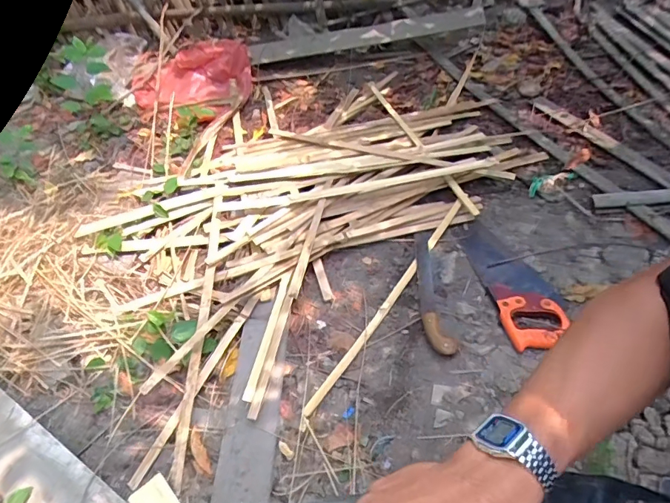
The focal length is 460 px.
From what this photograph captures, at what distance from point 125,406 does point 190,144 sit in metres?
0.75

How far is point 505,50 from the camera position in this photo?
57.95 inches

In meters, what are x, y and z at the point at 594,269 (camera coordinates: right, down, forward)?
(0.522, 0.036, 0.930)

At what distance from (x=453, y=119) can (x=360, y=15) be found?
549mm

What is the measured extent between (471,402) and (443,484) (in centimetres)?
55.5

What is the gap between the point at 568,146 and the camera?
1163 mm

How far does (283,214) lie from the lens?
107.4 centimetres

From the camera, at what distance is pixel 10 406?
2.886 ft

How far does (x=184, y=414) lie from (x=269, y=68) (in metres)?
1.12

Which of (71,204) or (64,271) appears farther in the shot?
(71,204)

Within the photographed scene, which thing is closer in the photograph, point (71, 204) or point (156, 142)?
point (71, 204)

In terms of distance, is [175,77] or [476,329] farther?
[175,77]

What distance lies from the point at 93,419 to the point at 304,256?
50.1 cm

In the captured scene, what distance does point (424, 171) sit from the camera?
3.601ft

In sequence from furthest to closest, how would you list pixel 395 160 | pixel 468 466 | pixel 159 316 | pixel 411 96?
pixel 411 96 > pixel 395 160 > pixel 159 316 > pixel 468 466

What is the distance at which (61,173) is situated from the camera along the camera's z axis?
4.291 ft

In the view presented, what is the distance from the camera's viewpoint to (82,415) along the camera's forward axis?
0.87 m

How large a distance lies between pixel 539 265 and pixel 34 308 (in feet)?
3.49

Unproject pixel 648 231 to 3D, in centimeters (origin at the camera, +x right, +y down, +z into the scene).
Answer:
(64.9, -4.2, 96.0)

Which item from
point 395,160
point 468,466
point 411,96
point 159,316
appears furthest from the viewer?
point 411,96

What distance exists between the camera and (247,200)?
1092 millimetres

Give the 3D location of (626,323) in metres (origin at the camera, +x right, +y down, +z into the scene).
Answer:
(0.231, 0.057, 0.368)

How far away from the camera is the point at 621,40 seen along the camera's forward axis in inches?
54.06
